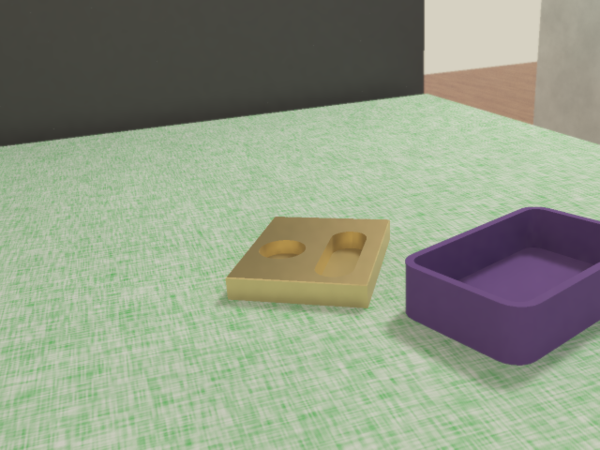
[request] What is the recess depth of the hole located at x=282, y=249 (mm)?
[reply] 9 millimetres
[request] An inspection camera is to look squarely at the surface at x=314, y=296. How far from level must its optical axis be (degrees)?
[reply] 0°
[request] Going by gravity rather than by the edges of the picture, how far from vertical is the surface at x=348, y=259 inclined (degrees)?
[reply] 90°
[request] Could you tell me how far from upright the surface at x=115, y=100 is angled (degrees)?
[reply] 0°
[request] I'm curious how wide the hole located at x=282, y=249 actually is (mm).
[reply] 28 millimetres
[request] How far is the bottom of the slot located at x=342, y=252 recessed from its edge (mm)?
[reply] 11 millimetres
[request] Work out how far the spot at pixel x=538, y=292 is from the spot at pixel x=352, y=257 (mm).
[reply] 110 millimetres
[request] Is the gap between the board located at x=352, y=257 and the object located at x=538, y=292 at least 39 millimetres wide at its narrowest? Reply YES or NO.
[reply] NO
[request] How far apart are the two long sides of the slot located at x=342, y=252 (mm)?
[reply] 22 millimetres
